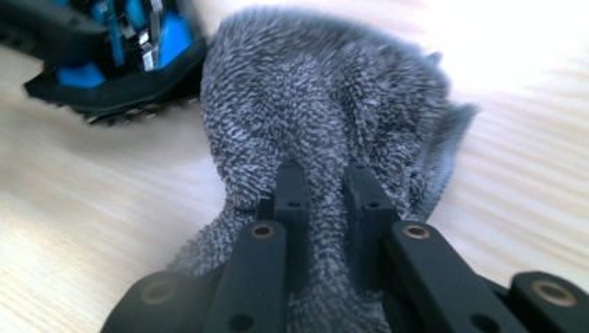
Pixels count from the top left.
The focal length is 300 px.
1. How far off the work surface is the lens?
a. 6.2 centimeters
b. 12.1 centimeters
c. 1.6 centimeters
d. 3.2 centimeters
b
